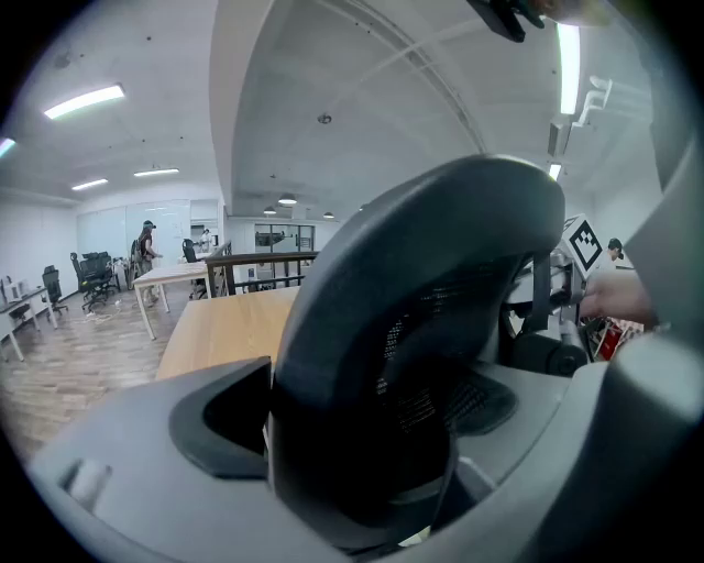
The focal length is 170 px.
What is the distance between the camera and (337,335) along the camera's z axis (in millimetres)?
78

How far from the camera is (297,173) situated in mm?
4834

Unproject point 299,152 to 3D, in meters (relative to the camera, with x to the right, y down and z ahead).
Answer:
(-1.371, -3.333, 3.632)

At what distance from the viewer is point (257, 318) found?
0.801m

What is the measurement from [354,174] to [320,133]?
2277 mm

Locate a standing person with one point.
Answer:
(144, 242)

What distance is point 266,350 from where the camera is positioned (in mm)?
569

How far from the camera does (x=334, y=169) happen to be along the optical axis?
4.728 metres

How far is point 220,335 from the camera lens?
1.970 feet

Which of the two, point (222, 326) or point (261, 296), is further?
point (261, 296)

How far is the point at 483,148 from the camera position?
2.437m

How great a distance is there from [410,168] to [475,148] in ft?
6.740

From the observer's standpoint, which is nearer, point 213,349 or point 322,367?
point 322,367

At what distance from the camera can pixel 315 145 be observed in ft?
11.122

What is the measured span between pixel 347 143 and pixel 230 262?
391.1cm

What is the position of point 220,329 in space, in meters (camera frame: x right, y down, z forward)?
(-0.621, 0.240, 0.646)

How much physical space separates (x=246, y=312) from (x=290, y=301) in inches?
11.46

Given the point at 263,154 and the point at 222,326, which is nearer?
the point at 222,326
